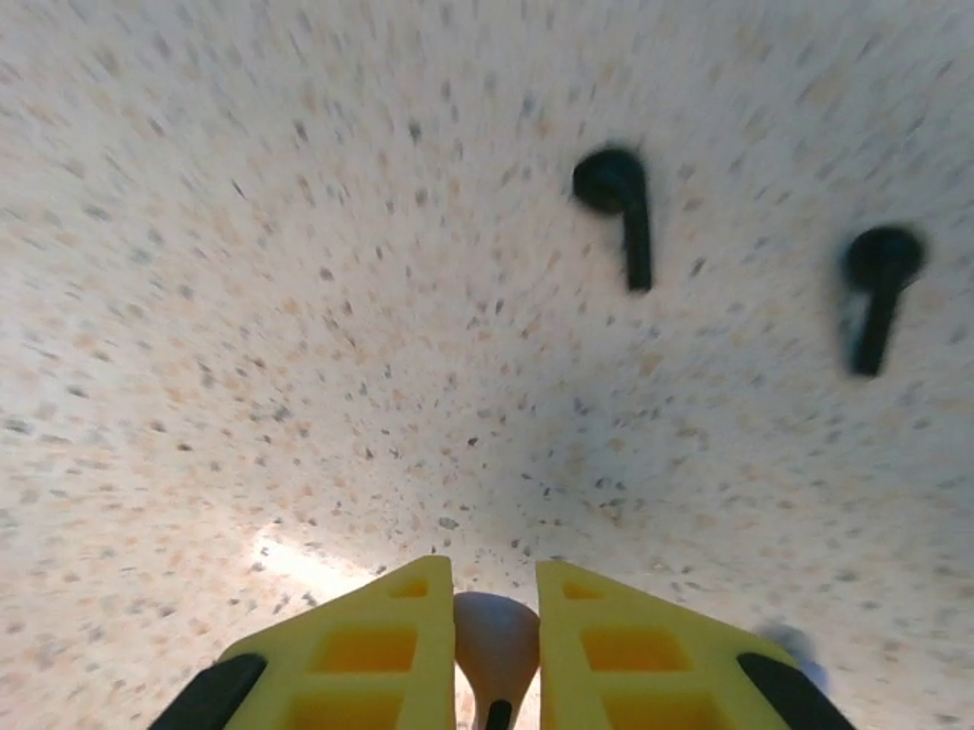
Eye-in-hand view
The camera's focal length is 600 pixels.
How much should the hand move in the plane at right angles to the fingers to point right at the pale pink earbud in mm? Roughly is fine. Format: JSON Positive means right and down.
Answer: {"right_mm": 0, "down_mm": 2}
